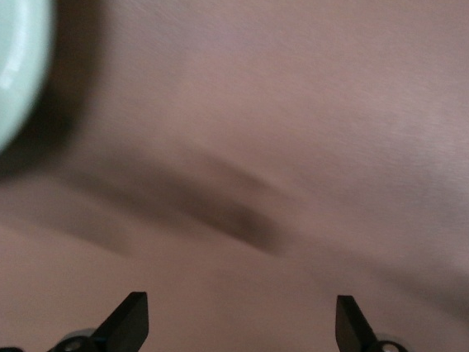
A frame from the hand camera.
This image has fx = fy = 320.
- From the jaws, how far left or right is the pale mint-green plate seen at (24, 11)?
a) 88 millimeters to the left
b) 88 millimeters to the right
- a
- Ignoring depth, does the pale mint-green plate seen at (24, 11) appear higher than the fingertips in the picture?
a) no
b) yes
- b
